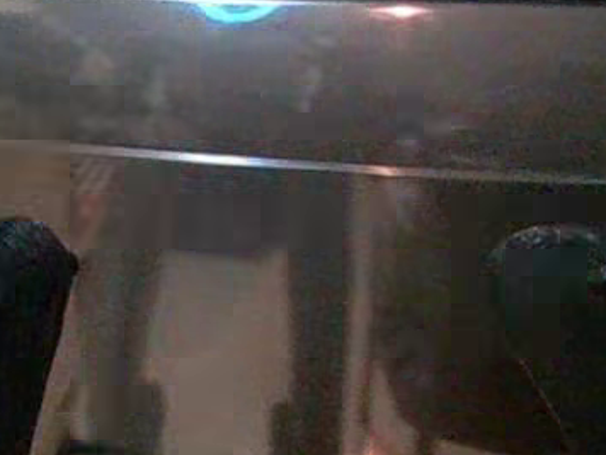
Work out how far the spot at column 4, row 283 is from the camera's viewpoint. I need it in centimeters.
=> About 7.7 cm from the camera.
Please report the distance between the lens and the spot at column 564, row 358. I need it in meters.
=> 0.090 m from the camera.
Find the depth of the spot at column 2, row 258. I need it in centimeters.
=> Maybe 8.1 cm.
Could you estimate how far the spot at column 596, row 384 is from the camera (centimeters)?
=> About 8.4 cm from the camera.
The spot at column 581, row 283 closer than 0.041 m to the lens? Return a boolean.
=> False
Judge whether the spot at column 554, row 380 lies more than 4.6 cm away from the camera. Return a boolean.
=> True
